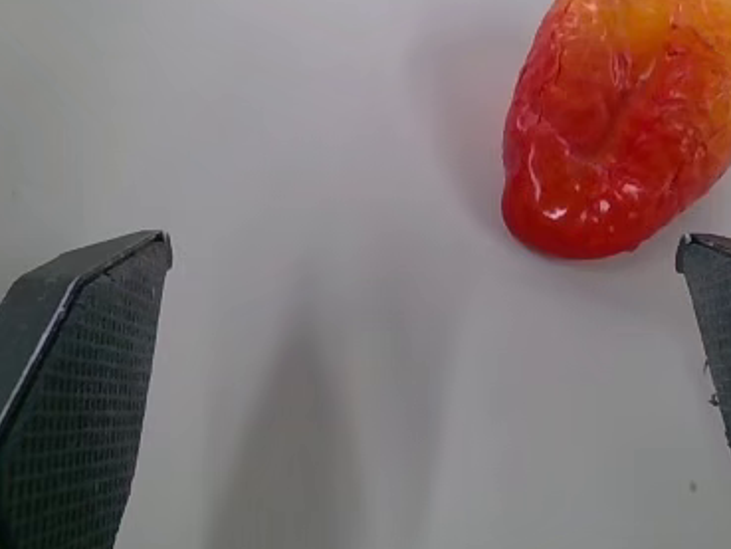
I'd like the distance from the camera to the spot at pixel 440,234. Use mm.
Depth: 160 millimeters.
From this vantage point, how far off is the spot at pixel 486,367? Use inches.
Maybe 5.6 inches.
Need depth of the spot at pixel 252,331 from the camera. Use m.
The spot at pixel 252,331 sits about 0.140 meters away.
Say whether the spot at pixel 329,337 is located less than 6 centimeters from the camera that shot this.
no
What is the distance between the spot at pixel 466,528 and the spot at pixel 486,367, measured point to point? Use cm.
They're about 3.0 centimeters apart.
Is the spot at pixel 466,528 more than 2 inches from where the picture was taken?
yes
